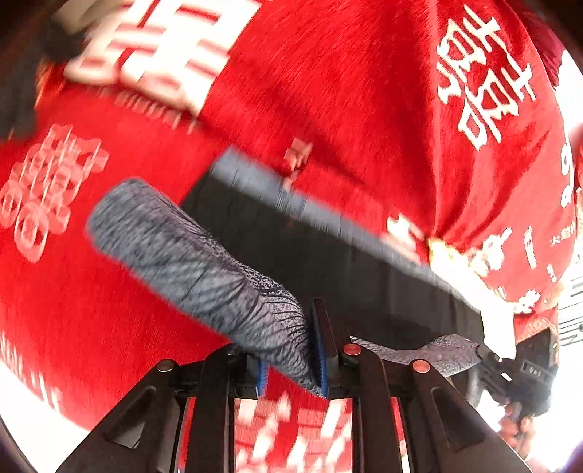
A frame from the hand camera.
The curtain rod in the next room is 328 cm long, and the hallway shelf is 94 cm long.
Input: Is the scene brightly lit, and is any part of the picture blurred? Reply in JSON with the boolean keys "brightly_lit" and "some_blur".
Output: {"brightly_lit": true, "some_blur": true}
Input: I want to know how far the spot @ <328, 261> is from the camera. Use a full sentence.
Output: The spot @ <328, 261> is at a depth of 11.0 inches.
Input: How much farther than the spot at <104, 282> is the spot at <300, 230> from the camera? Use a full sentence.
Output: From the viewpoint, the spot at <300, 230> is farther than the spot at <104, 282> by approximately 4.8 inches.
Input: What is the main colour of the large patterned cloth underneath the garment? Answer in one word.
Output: Red
Input: Which object lies further away from the lens, the spot at <211, 211> or the spot at <379, 276>? Use a full sentence.
Output: Depth comparison of the spot at <211, 211> and the spot at <379, 276>: the farther is the spot at <379, 276>.
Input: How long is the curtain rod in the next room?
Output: The curtain rod is 328 cm long.
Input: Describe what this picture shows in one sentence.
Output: A black gripper holds a piece of grey fabric above a dark garment lying on a patterned cloth, with another gripper and part of a hand visible at the right.
